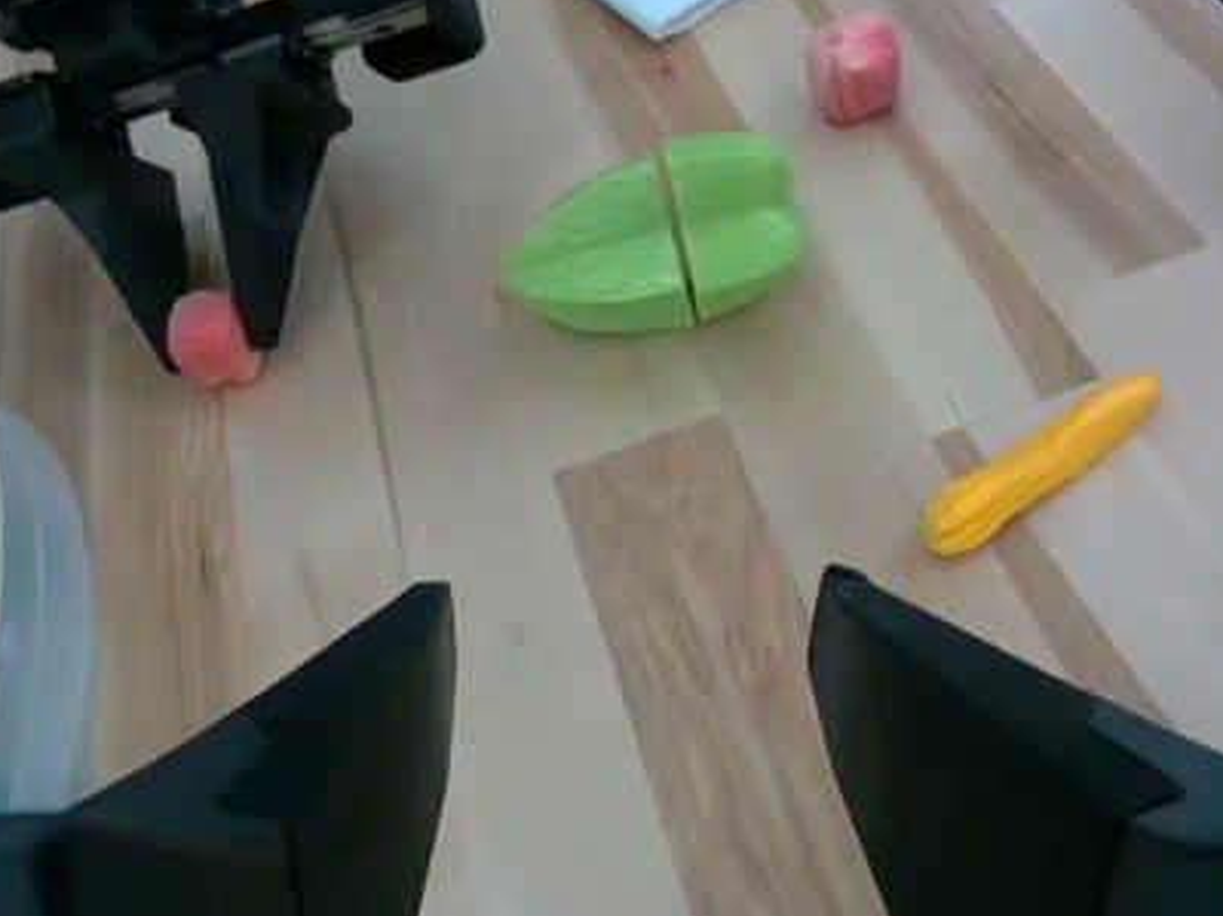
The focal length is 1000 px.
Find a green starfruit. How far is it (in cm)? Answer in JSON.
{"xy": [663, 231], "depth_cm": 24.5}
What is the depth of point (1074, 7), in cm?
30.2
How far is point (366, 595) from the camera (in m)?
0.252
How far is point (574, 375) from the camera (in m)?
0.273
